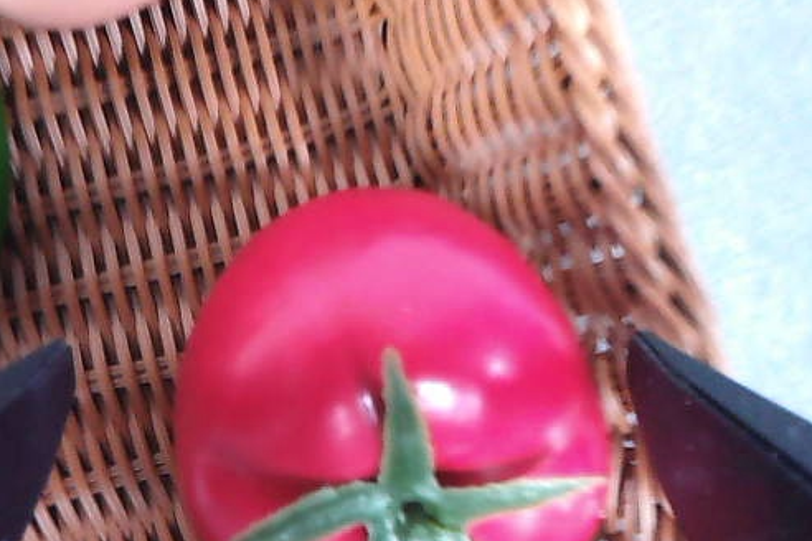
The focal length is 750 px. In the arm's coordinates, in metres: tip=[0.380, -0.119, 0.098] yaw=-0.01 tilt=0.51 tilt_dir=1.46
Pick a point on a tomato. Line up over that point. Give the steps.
Tomato: pixel (383, 383)
Going straight down, the gripper lands at: (360, 357)
Gap right in the picture ~ 0.003 m
Gap up in the picture ~ -0.003 m
Picture right, in the arm's axes = (cos(yaw), sin(yaw)) = (cos(-0.01), sin(-0.01)) = (1.000, -0.010)
Picture up, in the arm's axes = (-sin(yaw), cos(yaw)) = (0.010, 1.000)
Move = gap right * picture right + gap up * picture up = 0.003 * (1.000, -0.010) + (-0.003) * (0.010, 1.000) = (0.003, -0.003) m
Goal = tip + move = (0.380, -0.119) + (0.003, -0.003) = (0.383, -0.122) m
Distance to move = sqrt(0.003**2 + (-0.003)**2) = 0.004 m
Already lined up (within 0.02 m)? 0.004 < 0.02, so yes
